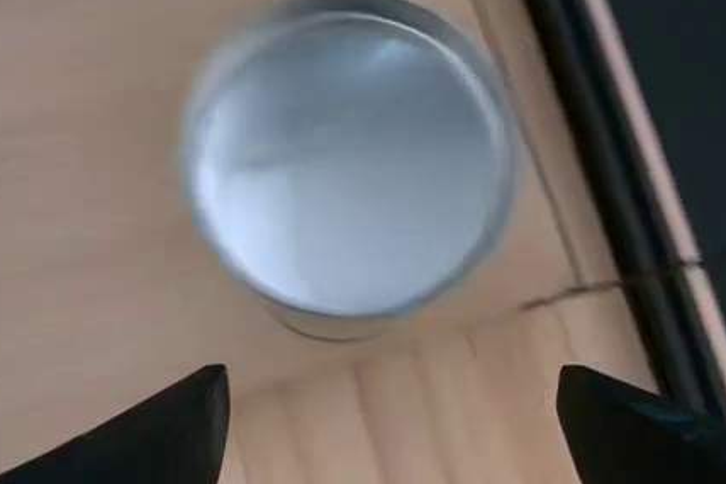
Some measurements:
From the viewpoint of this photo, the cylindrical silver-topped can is 11.2 centimeters away.
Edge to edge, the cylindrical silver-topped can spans 6.9 centimeters.
